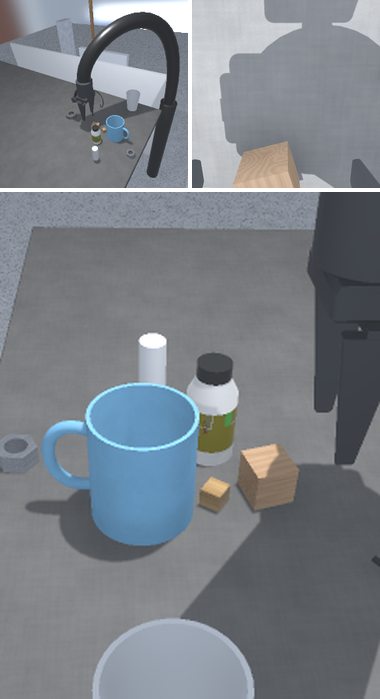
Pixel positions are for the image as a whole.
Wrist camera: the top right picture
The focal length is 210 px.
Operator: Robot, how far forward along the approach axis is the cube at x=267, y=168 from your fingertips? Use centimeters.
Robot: 3.7 cm
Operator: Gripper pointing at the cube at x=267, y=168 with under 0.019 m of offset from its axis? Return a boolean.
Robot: false
